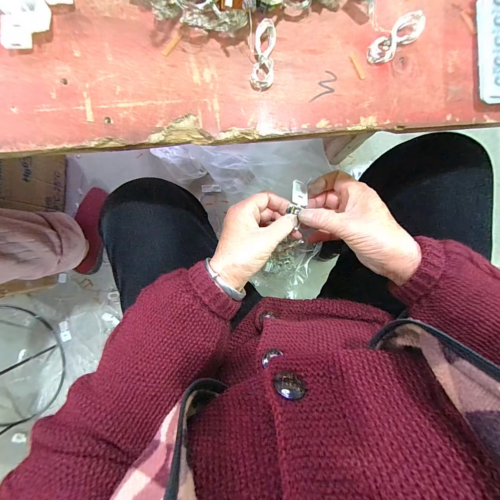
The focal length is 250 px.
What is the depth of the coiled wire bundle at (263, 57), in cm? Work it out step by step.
Opposite edges: (266, 18), (261, 90)
True size ≈ 5.9 cm
Apparent size = √((266 − 261)² + (90 − 18)²) = 72 px
Depth = focal length × true size / apparent size = 250 × 5.9 / 72 = 20.5 cm
